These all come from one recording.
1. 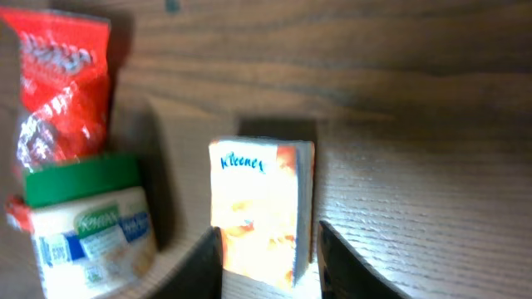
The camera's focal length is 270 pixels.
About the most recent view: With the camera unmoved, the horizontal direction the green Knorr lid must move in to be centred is right.
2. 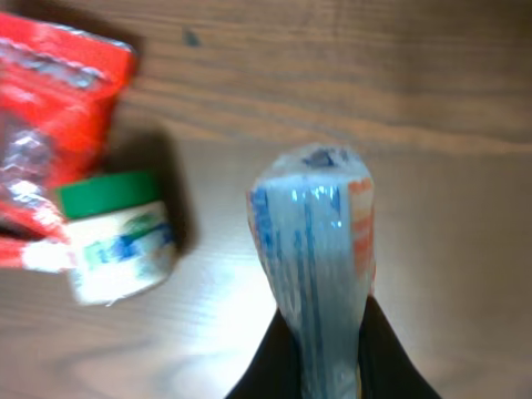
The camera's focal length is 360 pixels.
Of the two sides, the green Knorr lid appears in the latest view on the left.
